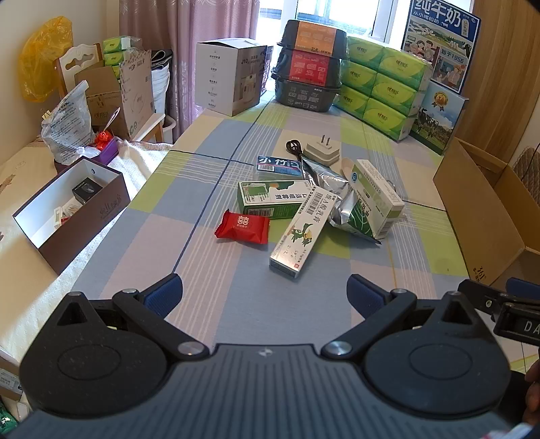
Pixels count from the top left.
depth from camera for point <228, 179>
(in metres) 0.429 m
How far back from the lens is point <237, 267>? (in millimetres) 306 mm
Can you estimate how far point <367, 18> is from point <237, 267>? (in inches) 76.0 in
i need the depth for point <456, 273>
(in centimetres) 32.8 cm
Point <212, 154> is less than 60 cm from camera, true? yes
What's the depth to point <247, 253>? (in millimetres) 323 mm
